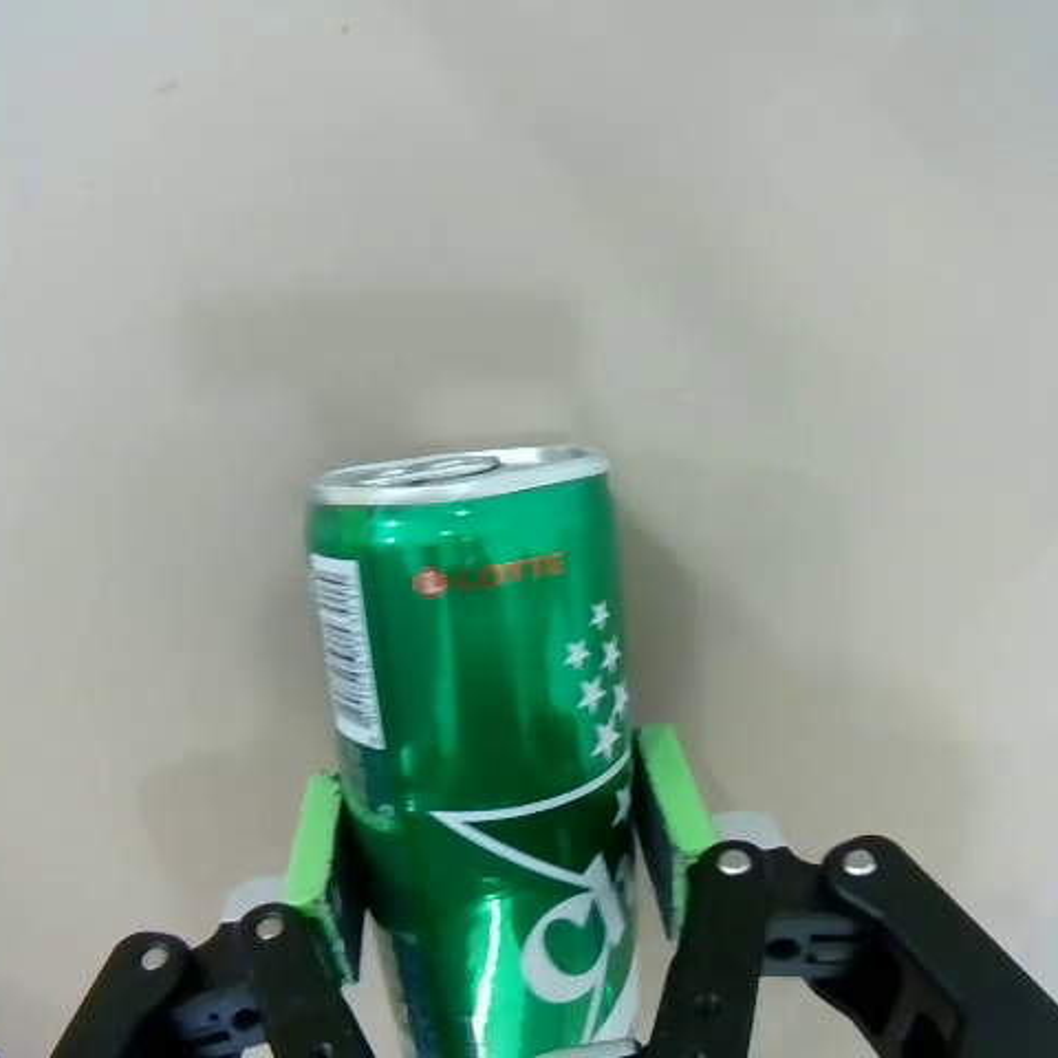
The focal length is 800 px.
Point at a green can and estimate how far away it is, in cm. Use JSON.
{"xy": [468, 574], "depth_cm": 10.3}
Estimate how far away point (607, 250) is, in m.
0.145
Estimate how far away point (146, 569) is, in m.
0.159
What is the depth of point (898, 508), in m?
0.152
